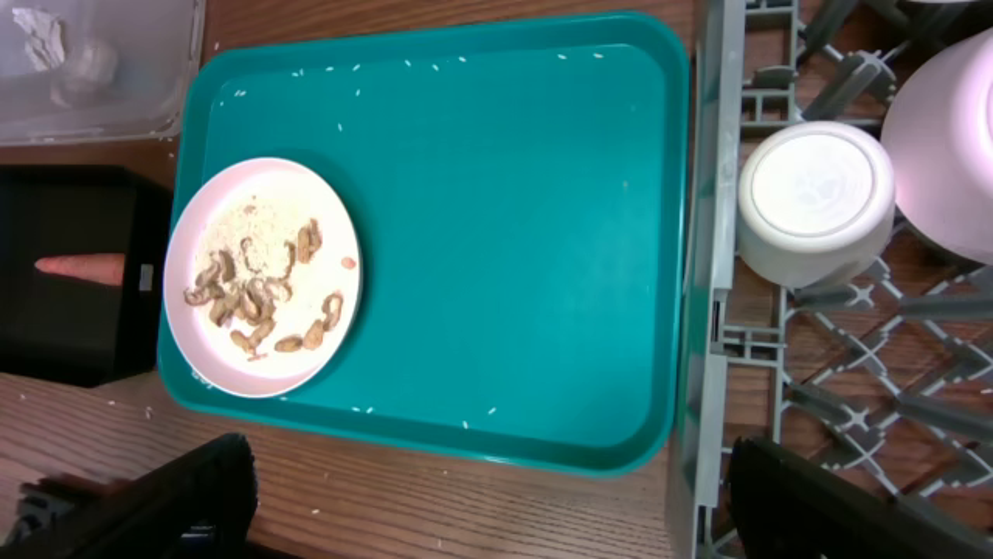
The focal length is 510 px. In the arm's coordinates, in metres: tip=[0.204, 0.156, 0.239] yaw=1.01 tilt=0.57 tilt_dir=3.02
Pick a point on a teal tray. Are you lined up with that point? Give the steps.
Teal tray: pixel (498, 156)
Where the gripper would land: (591, 359)
Error right in the picture ≈ -0.063 m
Error up in the picture ≈ 0.142 m
Picture right, in the arm's axes = (cos(yaw), sin(yaw)) = (cos(1.01), sin(1.01)) = (0.532, 0.847)
Picture up, in the arm's axes = (-sin(yaw), cos(yaw)) = (-0.847, 0.532)
Move = error right * picture right + error up * picture up = -0.063 * (0.532, 0.847) + 0.142 * (-0.847, 0.532) = (-0.154, 0.022) m
New position = tip + move = (0.204, 0.156) + (-0.154, 0.022) = (0.050, 0.178) m
Length of the move = sqrt((-0.154)^2 + 0.022^2) = 0.156 m
Lined up (within 0.02 m)? 0.156 >= 0.02, so no
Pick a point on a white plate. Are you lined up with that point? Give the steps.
White plate: pixel (267, 378)
Where the gripper would land: (591, 359)
Error right in the picture ≈ -0.248 m
Error up in the picture ≈ -0.021 m
Picture right, in the arm's axes = (cos(yaw), sin(yaw)) = (cos(1.01), sin(1.01)) = (0.532, 0.847)
Picture up, in the arm's axes = (-sin(yaw), cos(yaw)) = (-0.847, 0.532)
Move = error right * picture right + error up * picture up = -0.248 * (0.532, 0.847) + (-0.021) * (-0.847, 0.532) = (-0.114, -0.221) m
New position = tip + move = (0.204, 0.156) + (-0.114, -0.221) = (0.090, -0.065) m
Length of the move = sqrt((-0.114)^2 + (-0.221)^2) = 0.249 m
Lined up (within 0.02 m)? 0.249 >= 0.02, so no
